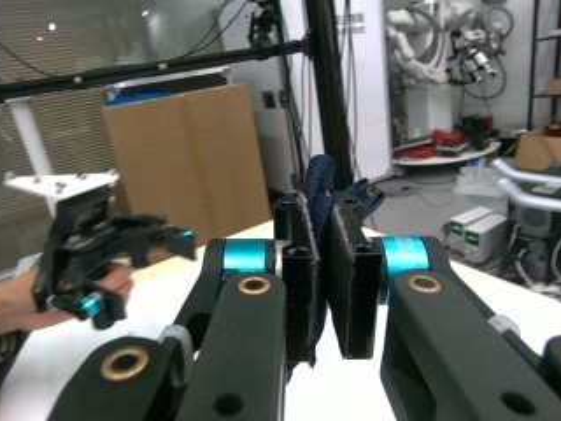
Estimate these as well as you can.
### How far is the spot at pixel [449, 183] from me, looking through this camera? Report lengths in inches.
104in

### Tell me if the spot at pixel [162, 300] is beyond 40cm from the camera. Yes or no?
yes

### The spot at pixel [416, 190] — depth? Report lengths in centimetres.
262cm

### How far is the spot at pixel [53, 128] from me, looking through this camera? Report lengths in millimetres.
2542mm

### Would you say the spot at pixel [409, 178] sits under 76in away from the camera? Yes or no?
no

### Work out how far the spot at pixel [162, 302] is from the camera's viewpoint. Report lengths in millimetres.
550mm

